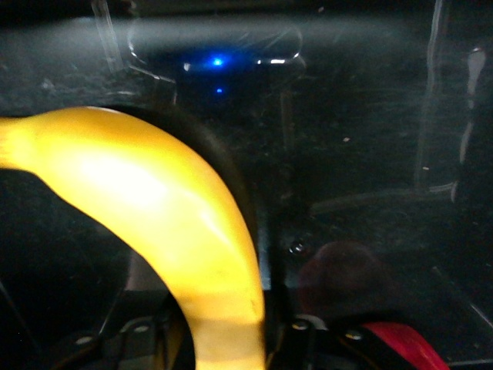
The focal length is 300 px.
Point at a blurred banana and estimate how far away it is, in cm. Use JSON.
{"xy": [154, 209], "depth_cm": 9.9}
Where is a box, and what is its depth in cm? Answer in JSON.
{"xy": [370, 154], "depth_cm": 12.7}
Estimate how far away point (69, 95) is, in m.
0.110
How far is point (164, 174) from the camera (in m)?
0.098
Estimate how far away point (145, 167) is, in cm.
9.7
